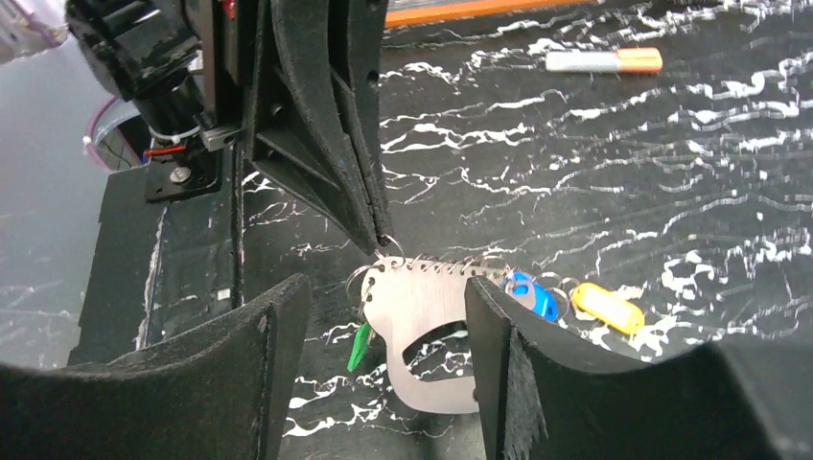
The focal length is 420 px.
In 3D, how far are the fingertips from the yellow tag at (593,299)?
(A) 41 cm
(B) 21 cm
(B) 21 cm
